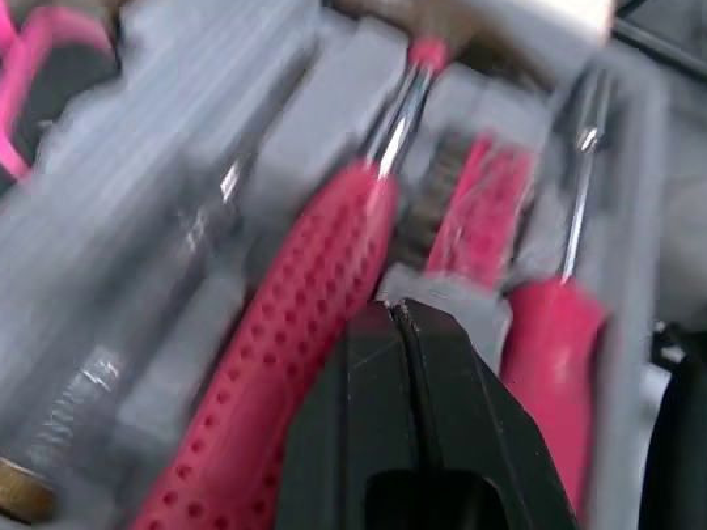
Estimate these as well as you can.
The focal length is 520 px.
- I want to know how far pixel (198, 331) is from the camera.
A) 0.213 metres B) 0.051 metres C) 0.104 metres
- C
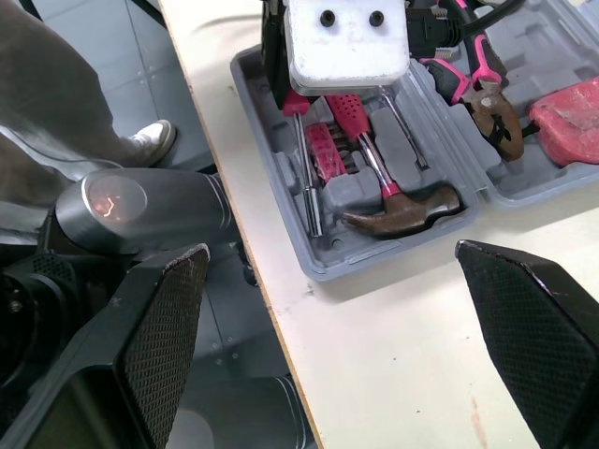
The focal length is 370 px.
- I want to know how far pixel (523, 377) is from the camera.
A) 0.030 metres B) 0.019 metres C) 0.047 metres D) 0.074 metres
- D
